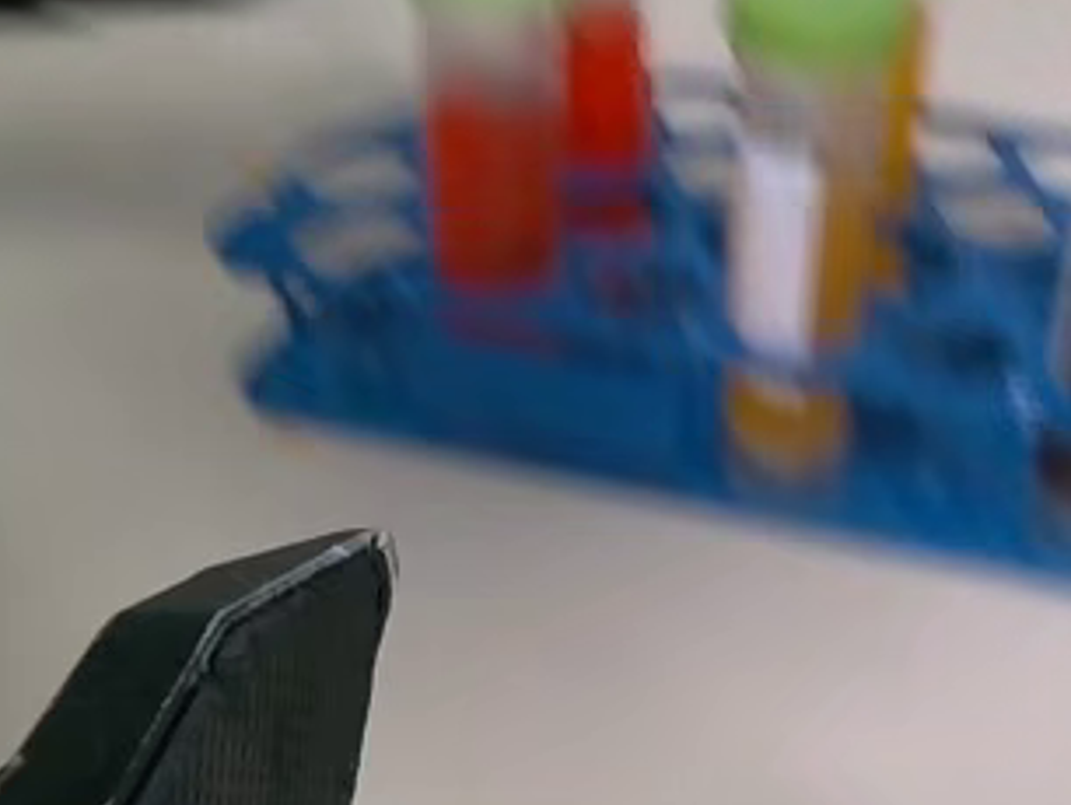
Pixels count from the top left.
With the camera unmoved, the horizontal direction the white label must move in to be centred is left.
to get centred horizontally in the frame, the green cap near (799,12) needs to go left.
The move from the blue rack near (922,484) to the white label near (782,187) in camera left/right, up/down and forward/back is 3.2 cm left, 5.5 cm up and 5.0 cm back.
